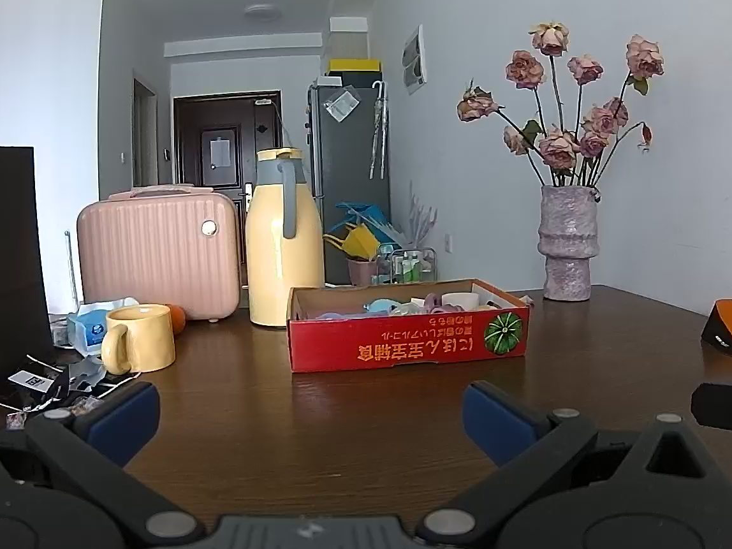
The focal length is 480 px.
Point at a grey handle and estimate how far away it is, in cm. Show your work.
Position in the image: (289, 208)
Opposite edges: (286, 160), (292, 238)
Size in pixels = sqrt((292 - 286)^2 + (238 - 160)^2) = 78 px
Real size: about 12.8 cm
Distance from the camera = focal length * real size / size in pixels = 480 * 12.8 / 78 = 78.8 cm
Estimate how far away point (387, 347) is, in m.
0.60
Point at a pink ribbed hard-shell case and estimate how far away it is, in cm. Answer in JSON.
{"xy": [159, 248], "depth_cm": 82.6}
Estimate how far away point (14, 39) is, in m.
2.62
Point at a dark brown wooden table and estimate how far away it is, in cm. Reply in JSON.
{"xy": [379, 414], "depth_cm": 47.5}
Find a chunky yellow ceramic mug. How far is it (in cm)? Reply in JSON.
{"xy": [138, 339], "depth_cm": 60.6}
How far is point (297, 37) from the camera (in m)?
4.59
